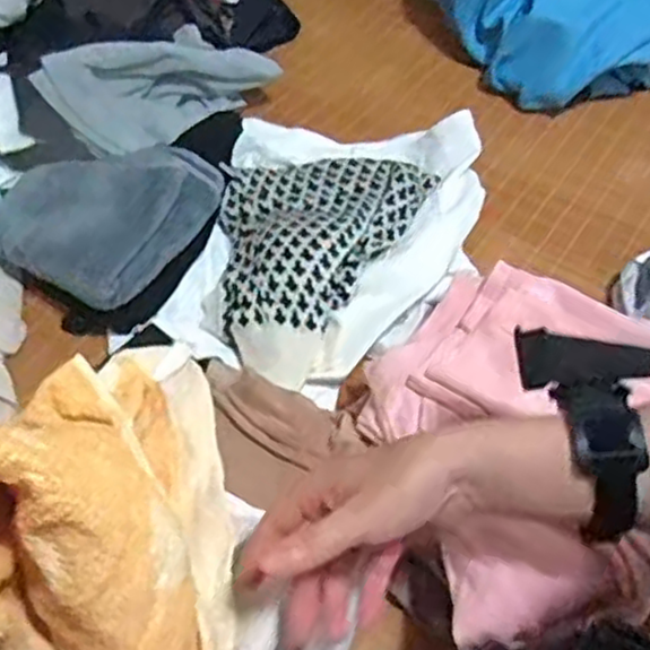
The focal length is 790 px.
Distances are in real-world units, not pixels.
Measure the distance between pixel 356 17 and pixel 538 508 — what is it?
0.82 m

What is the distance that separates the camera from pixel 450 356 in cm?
60.5

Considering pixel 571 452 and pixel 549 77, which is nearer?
pixel 571 452

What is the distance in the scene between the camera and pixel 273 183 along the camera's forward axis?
2.660 ft

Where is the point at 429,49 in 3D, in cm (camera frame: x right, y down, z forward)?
(13.5, -35.7, 98.8)

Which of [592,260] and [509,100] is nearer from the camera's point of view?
[592,260]

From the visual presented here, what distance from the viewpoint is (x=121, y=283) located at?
2.282ft

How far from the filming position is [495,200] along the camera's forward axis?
844 mm

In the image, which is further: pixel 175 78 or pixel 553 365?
pixel 175 78

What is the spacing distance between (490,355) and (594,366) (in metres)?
0.14

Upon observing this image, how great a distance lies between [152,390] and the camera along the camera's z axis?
621 mm

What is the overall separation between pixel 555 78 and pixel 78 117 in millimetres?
553

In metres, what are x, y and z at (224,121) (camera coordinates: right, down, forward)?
(-0.104, -0.212, 0.803)

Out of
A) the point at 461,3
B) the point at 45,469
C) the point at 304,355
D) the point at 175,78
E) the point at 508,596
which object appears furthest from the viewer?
the point at 461,3

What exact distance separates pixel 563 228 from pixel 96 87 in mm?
515

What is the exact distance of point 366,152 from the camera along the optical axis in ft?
2.75

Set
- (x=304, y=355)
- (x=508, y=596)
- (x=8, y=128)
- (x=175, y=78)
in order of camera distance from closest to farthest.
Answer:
1. (x=508, y=596)
2. (x=304, y=355)
3. (x=8, y=128)
4. (x=175, y=78)

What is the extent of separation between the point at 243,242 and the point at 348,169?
0.15 m

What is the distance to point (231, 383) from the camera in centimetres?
63.2

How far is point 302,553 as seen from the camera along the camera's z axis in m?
0.44

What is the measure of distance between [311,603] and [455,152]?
18.88 inches

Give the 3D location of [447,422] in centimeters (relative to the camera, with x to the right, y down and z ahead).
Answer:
(8.8, 6.8, 57.9)

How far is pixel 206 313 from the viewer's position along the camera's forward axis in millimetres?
744
